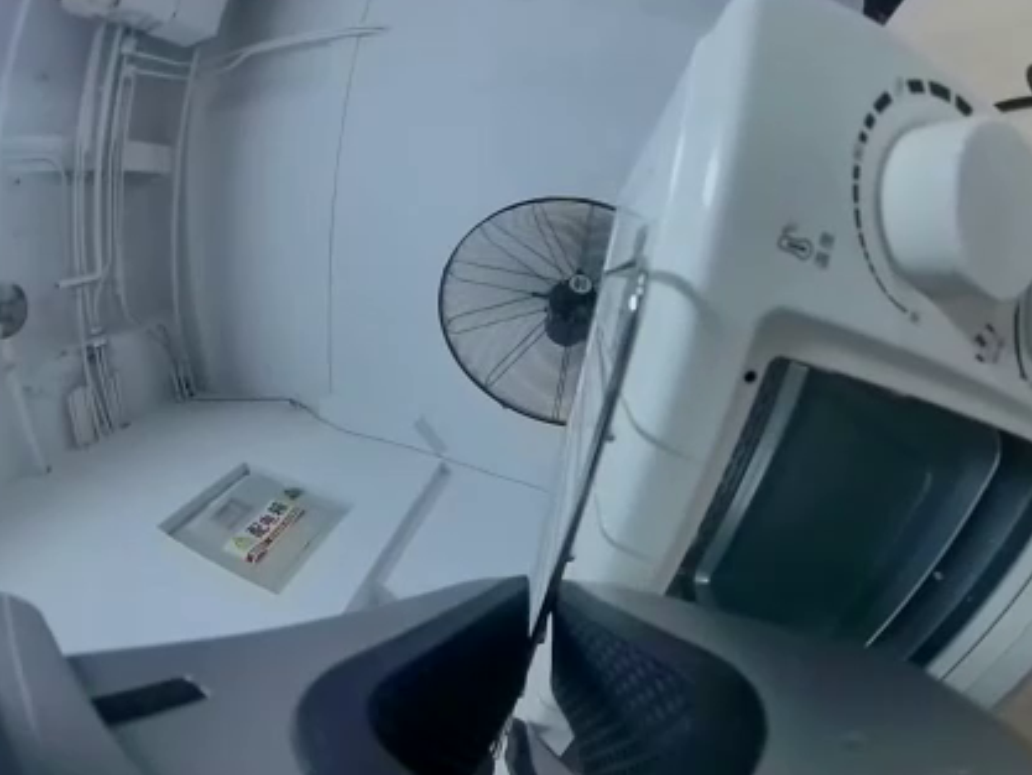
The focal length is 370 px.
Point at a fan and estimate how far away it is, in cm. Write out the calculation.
Location: (518, 290)
Endpoints: (495, 397), (538, 202)
Span in the image = √((538 − 495)² + (397 − 202)²) = 200 px
Real span ≈ 60.0 cm
Depth = focal length × real span / span in the image = 370 × 60.0 / 200 = 111.0 cm
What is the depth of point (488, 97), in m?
1.185
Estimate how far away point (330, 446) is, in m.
1.566
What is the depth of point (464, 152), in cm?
127.0
